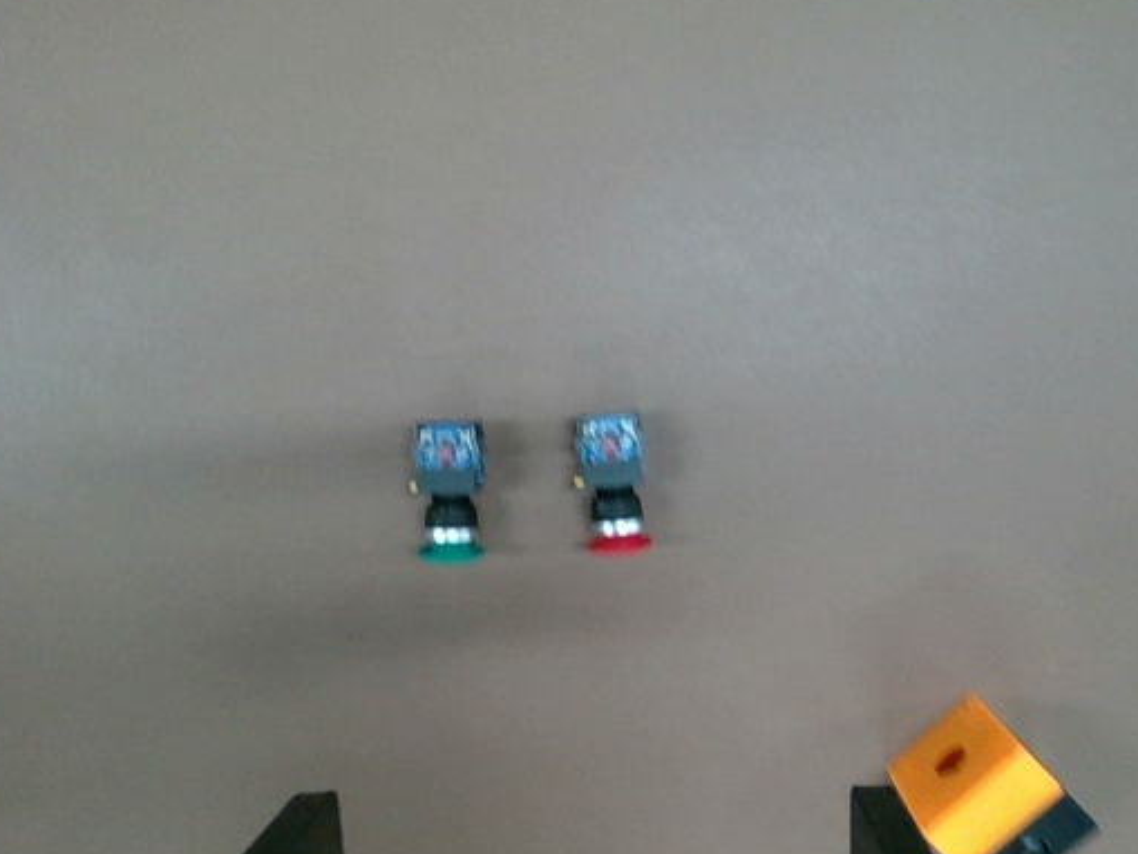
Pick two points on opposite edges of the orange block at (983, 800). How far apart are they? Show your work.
Real size ≈ 7.8 cm
Endpoints: (927, 734), (1015, 838)
Size in pixels = √((1015 − 927)² + (838 − 734)²) = 136 px
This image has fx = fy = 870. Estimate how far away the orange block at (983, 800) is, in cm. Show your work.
Distance from the camera = focal length × real size ÷ size in pixels = 870 × 7.8 ÷ 136 = 49.9 cm
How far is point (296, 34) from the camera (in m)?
0.458
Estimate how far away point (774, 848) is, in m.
0.542
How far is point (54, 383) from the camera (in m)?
0.490
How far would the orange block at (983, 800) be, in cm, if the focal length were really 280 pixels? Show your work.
Distance from the camera = focal length × real size ÷ size in pixels = 280 × 7.8 ÷ 136 = 16.1 cm
